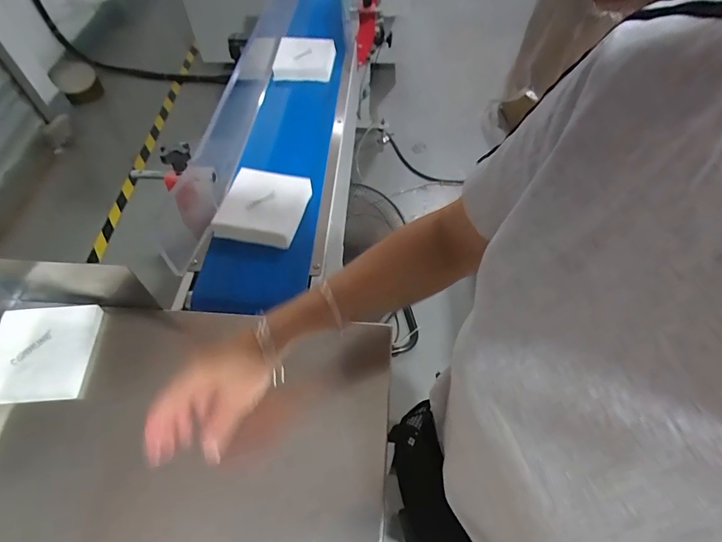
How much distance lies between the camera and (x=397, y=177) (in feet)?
6.145

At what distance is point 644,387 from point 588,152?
11.4 cm

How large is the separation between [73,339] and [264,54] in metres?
0.671

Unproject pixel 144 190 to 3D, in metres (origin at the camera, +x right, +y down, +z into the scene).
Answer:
(-0.893, -0.334, 1.670)

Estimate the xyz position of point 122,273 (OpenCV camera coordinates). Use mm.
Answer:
(-277, 3, 469)

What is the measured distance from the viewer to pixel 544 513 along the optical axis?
0.687 feet

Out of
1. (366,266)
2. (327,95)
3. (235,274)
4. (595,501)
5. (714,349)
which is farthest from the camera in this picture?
(327,95)

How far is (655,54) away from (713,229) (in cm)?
8.9

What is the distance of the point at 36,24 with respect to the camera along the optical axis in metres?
2.008

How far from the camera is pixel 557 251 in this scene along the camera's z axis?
214 millimetres

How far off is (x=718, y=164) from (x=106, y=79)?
9.188ft

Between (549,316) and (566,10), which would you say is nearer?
(549,316)

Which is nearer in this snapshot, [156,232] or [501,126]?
[156,232]

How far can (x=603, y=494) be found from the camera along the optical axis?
18.7cm

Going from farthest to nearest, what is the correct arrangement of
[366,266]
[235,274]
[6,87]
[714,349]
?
[6,87]
[235,274]
[366,266]
[714,349]

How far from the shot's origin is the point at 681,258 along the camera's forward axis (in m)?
0.164

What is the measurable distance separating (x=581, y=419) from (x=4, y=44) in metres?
2.540

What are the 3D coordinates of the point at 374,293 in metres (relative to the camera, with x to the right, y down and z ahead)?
(0.014, 0.023, 0.415)

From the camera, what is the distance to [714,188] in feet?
0.510

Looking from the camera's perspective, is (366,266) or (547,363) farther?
(366,266)

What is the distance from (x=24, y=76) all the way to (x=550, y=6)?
2243mm

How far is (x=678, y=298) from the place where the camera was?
16.3 cm

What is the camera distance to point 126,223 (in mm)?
1661
